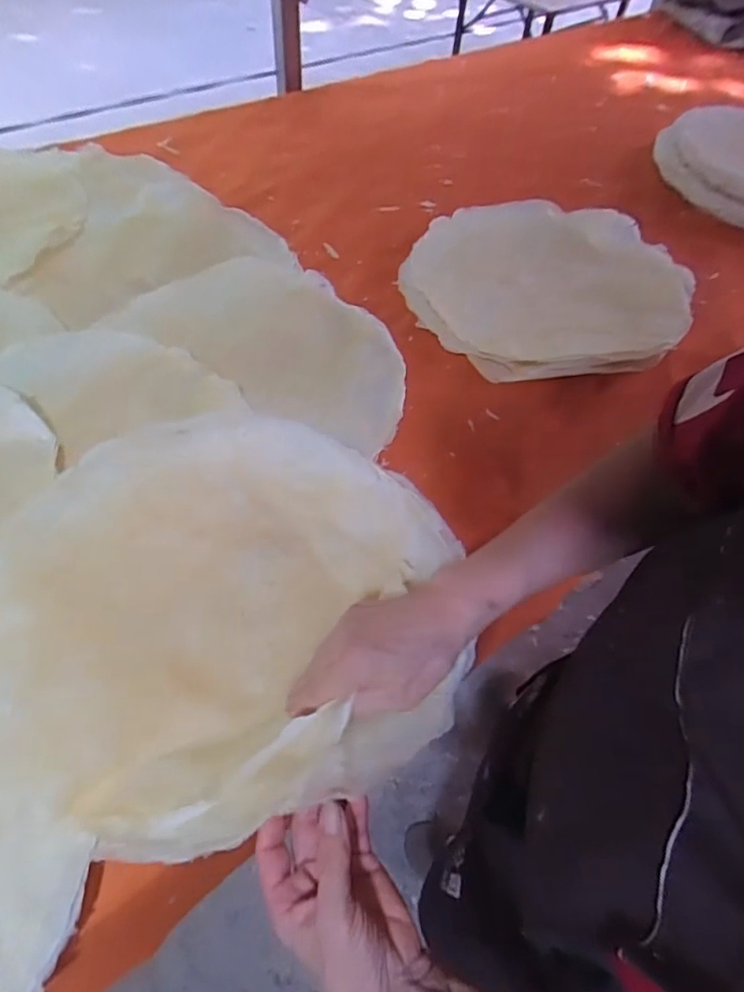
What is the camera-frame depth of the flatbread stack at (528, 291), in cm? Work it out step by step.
Opposite edges: (404, 302), (693, 274)
Physical size across the view ≈ 38.8 cm
Size in pixels = sqrt((693 - 404)^2 + (302 - 274)^2) = 290 px
Focal length ≈ 560 px
Depth = focal length * physical size / size in pixels = 560 * 38.8 / 290 = 74.9 cm
